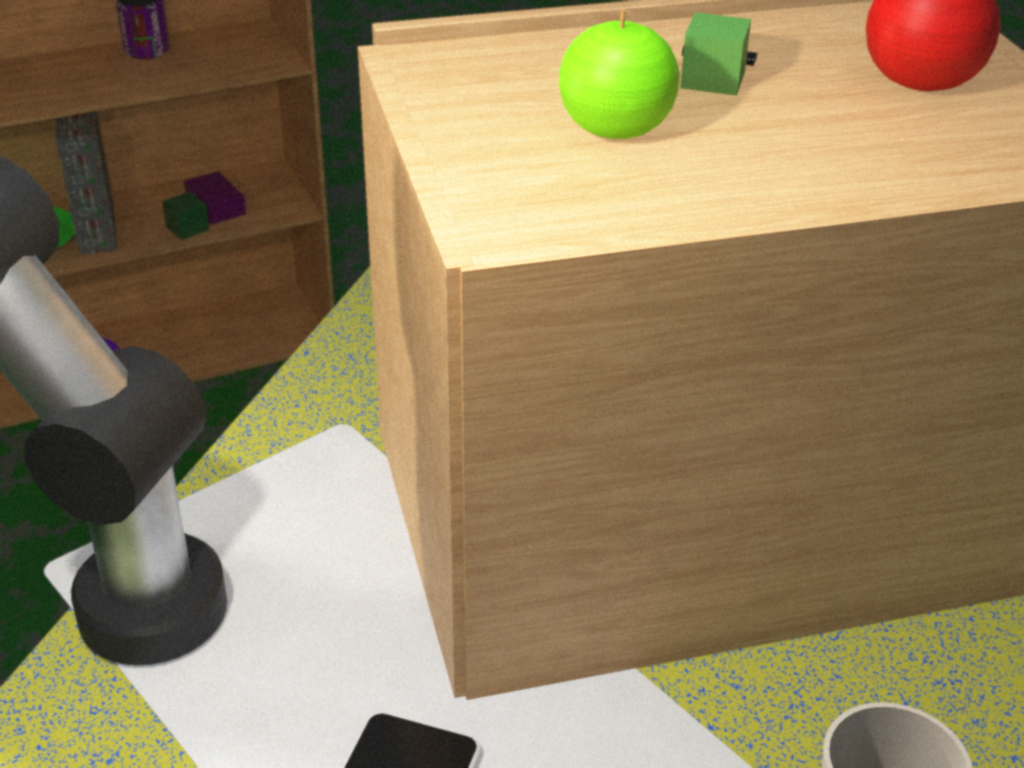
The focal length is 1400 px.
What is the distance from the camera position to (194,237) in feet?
8.063

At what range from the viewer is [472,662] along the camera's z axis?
88.0 cm

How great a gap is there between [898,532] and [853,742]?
181mm

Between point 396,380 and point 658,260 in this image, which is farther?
point 396,380

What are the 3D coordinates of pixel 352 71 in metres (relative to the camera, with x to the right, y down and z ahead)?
(-0.420, -0.823, 3.687)

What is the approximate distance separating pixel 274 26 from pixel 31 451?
5.885ft

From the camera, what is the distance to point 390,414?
1.028 m

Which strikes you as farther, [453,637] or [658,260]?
[453,637]

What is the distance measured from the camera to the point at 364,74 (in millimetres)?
905

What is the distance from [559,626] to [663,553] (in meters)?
0.081

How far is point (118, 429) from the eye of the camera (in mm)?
818

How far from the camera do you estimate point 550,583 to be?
2.805 ft

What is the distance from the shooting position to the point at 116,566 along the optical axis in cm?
89.2

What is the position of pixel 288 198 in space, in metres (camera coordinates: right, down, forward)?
(-0.410, -0.340, 2.570)

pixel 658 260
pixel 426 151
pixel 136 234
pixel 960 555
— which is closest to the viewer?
pixel 658 260

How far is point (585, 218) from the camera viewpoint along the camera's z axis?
2.448ft

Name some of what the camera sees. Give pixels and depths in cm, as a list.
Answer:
- cube (715, 53): 85.5 cm

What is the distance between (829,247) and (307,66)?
5.735 ft
